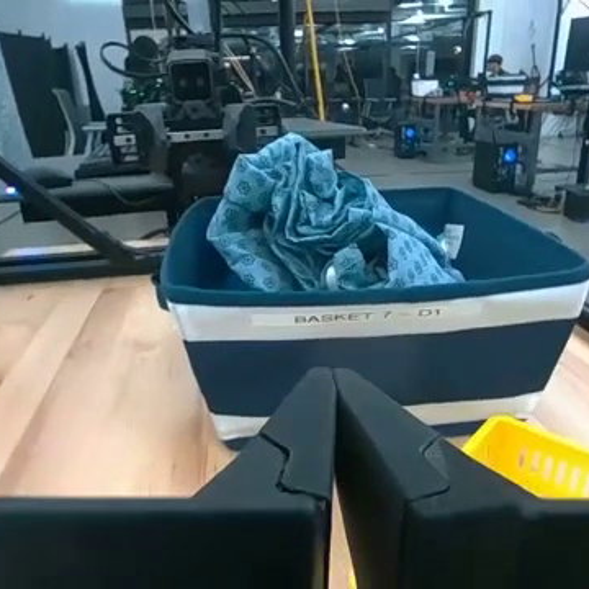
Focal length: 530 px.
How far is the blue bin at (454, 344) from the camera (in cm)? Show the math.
Physical size ≈ 25.6 cm
Opposite edges: (175, 319), (582, 307)
Size in the image = √((582 - 175)² + (319 - 307)²) = 407 px
Depth = focal length × physical size / size in the image = 530 × 25.6 / 407 = 33.3 cm
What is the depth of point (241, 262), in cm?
36.1
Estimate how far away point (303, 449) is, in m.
0.070
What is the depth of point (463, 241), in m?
0.544
